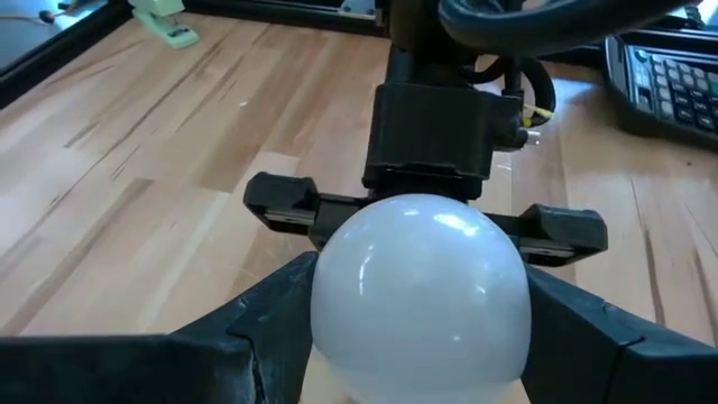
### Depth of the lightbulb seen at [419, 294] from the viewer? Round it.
about 0.08 meters

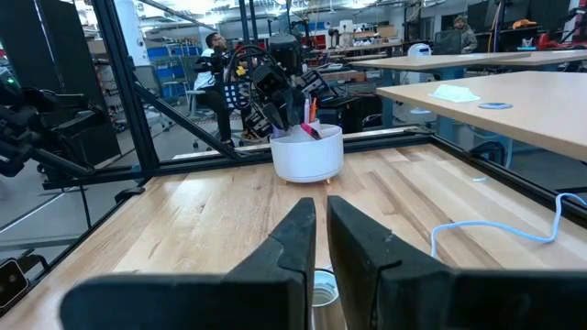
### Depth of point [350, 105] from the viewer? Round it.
about 2.55 meters

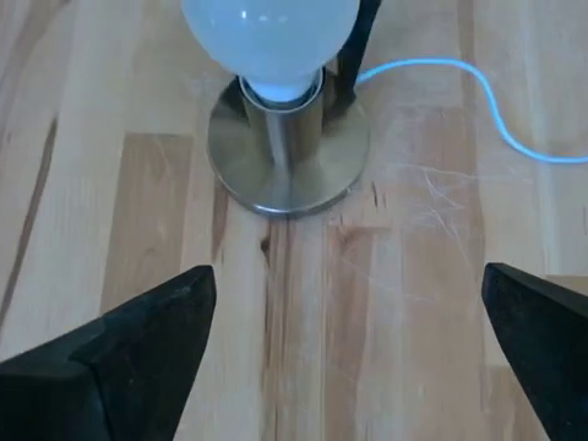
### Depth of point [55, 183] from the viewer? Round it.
about 0.26 meters

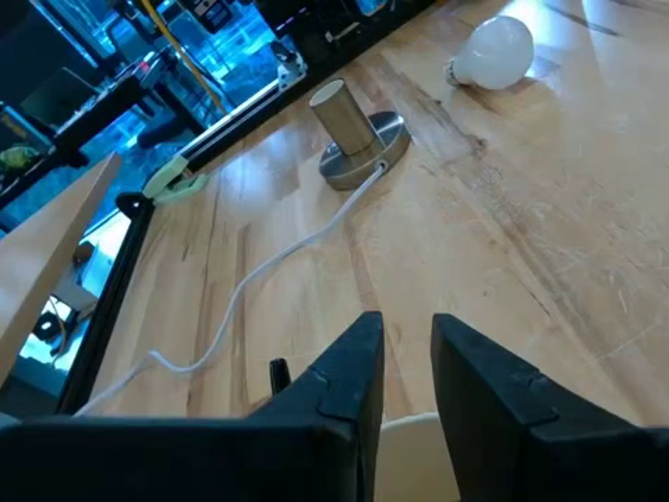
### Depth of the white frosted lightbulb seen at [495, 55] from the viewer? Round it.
about 0.38 meters

